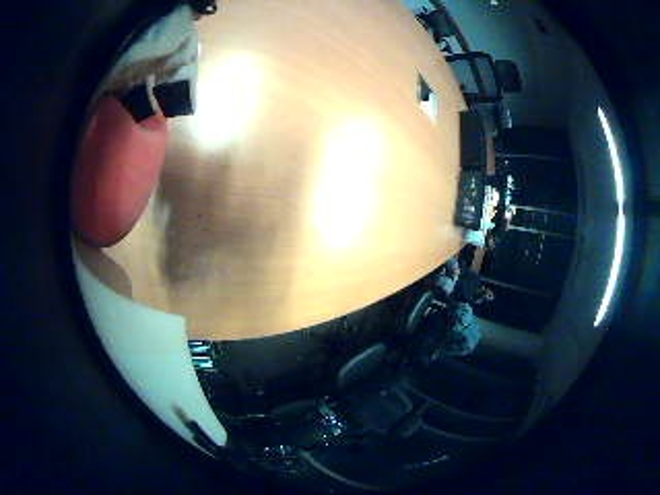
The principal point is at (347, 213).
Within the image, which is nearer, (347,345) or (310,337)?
(310,337)

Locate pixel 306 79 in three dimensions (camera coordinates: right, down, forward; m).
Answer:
(-0.069, -0.212, 0.195)

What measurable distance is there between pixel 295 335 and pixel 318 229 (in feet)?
4.535

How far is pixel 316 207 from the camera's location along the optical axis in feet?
0.801

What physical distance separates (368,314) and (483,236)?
1502 millimetres

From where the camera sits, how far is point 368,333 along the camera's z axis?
5.561 ft

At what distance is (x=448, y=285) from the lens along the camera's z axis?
155.9 cm

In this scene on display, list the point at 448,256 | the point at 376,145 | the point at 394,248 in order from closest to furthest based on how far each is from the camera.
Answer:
the point at 376,145 < the point at 394,248 < the point at 448,256

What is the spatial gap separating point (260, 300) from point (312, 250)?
11.8 cm

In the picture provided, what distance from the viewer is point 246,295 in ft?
0.602

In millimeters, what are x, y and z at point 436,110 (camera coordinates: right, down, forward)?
(362, -416, 511)

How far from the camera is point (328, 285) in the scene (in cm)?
28.0

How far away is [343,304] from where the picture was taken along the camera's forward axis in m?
0.312

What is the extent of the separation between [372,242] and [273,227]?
0.218 m

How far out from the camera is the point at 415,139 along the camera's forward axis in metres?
0.414

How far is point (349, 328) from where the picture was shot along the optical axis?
1.458 m

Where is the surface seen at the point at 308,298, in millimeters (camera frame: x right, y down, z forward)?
(-75, 161, 254)

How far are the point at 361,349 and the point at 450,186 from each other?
123.4 cm

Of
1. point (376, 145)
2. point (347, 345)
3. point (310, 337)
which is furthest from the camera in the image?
point (347, 345)

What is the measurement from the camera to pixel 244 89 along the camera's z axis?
14.5 centimetres

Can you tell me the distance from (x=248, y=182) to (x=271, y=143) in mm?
61

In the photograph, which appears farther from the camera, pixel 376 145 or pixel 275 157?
pixel 376 145

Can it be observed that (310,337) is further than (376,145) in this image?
Yes
